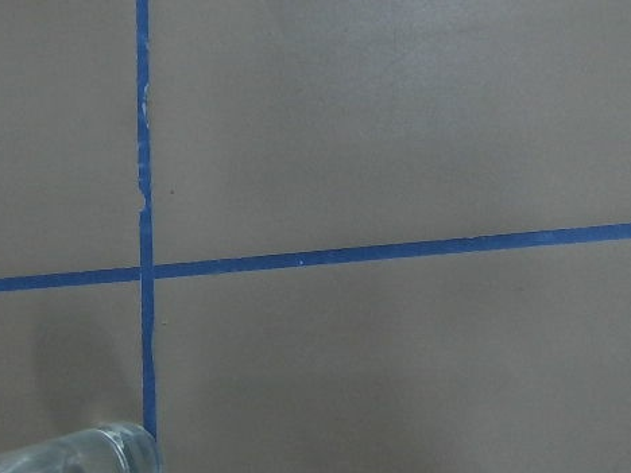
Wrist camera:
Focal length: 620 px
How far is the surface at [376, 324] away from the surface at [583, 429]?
0.150 metres.

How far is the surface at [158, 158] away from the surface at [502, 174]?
0.250 metres.

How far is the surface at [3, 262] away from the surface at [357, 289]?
0.268 metres.

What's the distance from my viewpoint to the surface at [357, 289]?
0.432 metres.

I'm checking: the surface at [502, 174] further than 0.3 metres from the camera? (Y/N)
Y.

